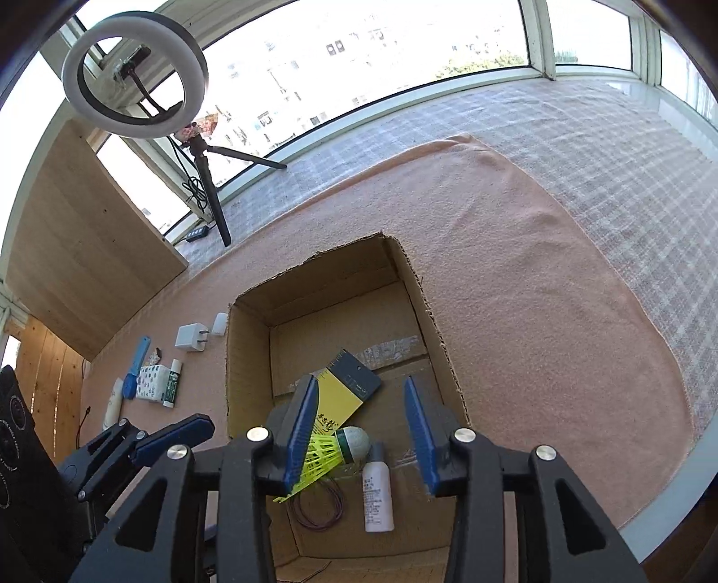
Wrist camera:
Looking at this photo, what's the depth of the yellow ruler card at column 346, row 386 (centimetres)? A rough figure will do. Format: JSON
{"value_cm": 23}

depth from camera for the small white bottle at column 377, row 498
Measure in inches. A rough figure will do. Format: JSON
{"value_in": 6}

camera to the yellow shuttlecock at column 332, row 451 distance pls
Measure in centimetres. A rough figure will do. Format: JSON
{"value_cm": 18}

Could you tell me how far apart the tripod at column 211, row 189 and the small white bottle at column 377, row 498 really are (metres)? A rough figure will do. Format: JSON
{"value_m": 0.47}

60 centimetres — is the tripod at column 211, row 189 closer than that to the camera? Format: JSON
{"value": true}

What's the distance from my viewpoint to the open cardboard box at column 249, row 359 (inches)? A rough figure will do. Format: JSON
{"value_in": 10}

